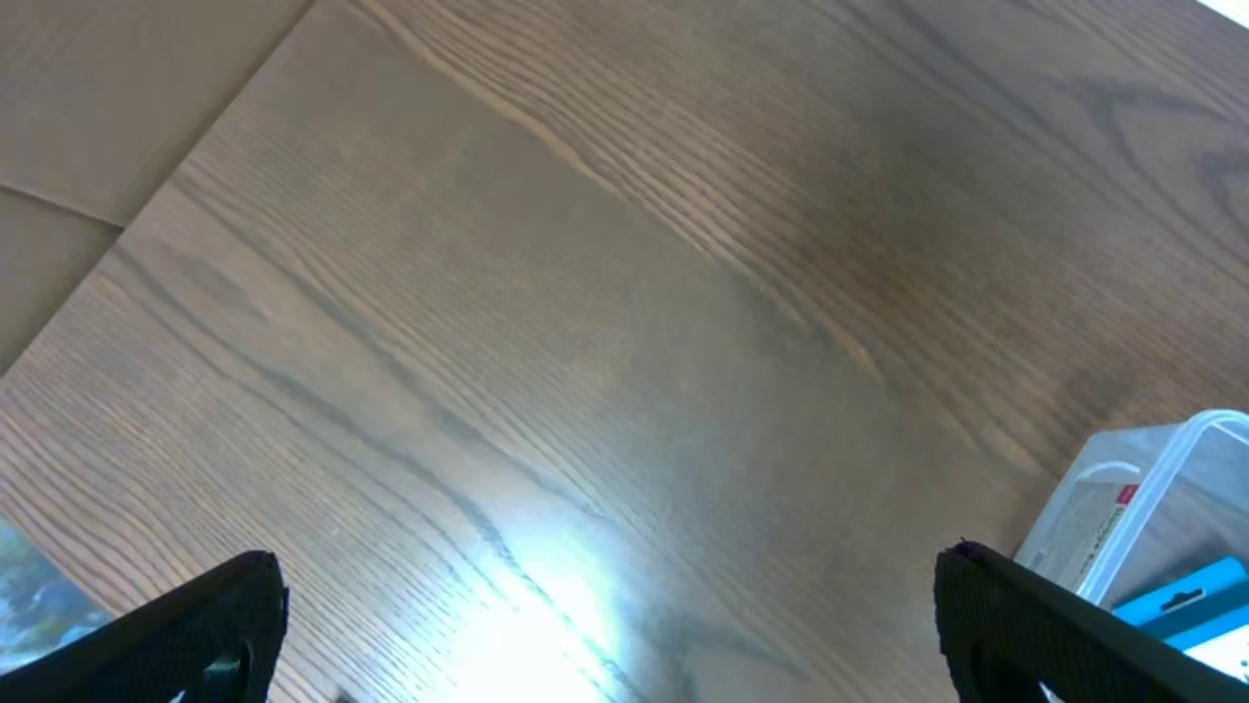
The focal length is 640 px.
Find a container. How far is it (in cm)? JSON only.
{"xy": [1142, 518], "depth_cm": 30.7}
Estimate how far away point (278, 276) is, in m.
0.463
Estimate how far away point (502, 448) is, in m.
0.434
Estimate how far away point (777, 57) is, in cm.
45.9
